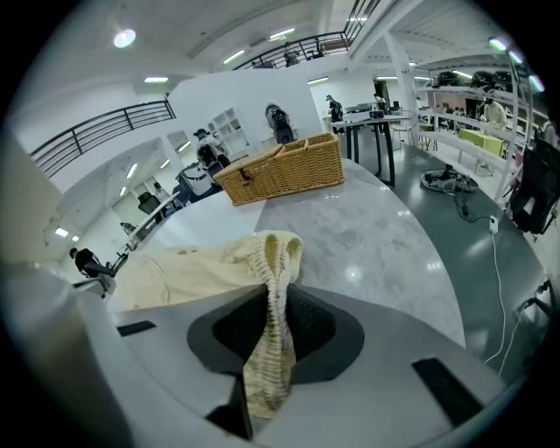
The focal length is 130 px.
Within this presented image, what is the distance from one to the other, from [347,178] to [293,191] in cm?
12.6

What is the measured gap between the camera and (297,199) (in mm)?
277

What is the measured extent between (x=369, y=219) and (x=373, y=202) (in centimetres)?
4.1

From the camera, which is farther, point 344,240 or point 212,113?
point 212,113

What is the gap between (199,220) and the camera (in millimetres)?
416

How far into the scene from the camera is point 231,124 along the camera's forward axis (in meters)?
2.993

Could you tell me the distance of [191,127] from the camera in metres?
3.166

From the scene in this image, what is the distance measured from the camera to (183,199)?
2726mm

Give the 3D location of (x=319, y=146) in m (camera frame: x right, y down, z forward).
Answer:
(0.074, -0.137, 0.219)

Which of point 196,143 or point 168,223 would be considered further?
point 196,143

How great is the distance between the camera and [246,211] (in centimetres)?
32.5

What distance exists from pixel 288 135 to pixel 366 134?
328.4cm

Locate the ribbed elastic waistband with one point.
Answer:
(273, 262)

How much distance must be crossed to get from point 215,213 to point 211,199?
185mm

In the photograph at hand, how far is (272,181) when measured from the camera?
0.970 ft

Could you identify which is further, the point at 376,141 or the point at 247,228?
the point at 376,141

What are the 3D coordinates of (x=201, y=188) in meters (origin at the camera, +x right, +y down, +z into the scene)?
(-2.167, -0.899, 3.292)

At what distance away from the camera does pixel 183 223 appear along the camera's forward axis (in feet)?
1.547
